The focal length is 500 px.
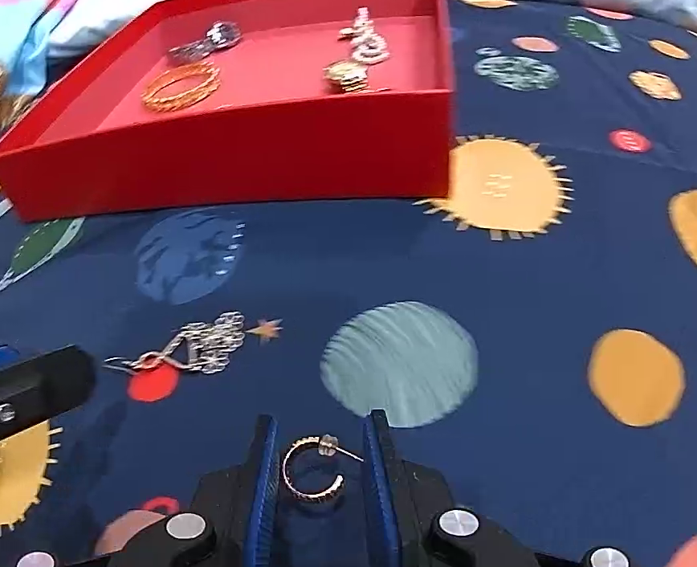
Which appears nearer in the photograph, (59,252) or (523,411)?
(523,411)

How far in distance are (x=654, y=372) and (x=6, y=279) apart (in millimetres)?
295

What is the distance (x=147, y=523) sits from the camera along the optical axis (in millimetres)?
133

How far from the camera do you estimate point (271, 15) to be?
0.37 m

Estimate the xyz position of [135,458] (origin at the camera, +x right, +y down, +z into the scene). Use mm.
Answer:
(-71, 58, 148)

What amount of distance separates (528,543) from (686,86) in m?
0.31

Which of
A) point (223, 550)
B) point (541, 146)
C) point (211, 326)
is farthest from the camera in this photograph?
point (541, 146)

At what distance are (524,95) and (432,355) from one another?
0.586 ft

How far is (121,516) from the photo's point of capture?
135 millimetres

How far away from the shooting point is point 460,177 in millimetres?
214

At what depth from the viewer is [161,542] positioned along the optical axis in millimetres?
69

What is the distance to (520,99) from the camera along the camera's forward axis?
0.835 feet

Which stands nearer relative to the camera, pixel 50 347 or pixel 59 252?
pixel 50 347

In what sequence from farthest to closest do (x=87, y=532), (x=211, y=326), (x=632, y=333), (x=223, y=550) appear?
(x=211, y=326), (x=632, y=333), (x=87, y=532), (x=223, y=550)

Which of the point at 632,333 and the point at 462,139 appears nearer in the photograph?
the point at 632,333

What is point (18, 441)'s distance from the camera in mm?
156

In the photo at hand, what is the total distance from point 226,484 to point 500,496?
0.08 meters

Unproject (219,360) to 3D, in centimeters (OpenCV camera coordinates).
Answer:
(-4.5, 2.7, 17.1)

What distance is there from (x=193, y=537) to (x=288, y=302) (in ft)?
0.39

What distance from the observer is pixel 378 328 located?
17.0 centimetres

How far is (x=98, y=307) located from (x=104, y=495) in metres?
0.09

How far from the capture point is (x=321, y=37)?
13.72 inches

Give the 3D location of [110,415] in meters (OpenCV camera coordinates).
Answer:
(-0.085, 0.047, 0.160)
